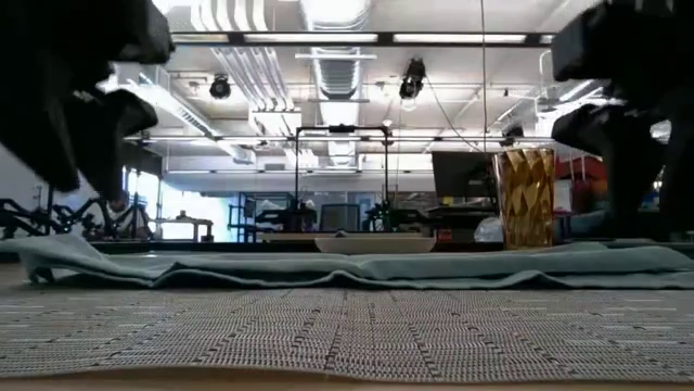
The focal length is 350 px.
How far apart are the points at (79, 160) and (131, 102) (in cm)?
6.7
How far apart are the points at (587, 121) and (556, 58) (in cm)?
8.9
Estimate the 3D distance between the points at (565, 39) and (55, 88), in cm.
32.8
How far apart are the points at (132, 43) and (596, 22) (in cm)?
30.5
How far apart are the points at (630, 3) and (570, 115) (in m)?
0.11
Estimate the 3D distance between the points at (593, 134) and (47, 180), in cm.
37.6
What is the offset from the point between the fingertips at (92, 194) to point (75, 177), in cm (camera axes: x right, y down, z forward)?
0.5, -1.0, -2.2
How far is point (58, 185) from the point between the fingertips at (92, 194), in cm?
2.6
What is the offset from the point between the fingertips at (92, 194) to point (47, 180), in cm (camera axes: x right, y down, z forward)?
-0.8, -0.8, -2.7
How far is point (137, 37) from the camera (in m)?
0.24
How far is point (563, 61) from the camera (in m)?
0.25
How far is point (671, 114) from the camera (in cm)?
21.2
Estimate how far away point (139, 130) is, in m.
0.33
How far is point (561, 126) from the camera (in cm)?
31.4
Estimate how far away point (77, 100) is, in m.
0.26
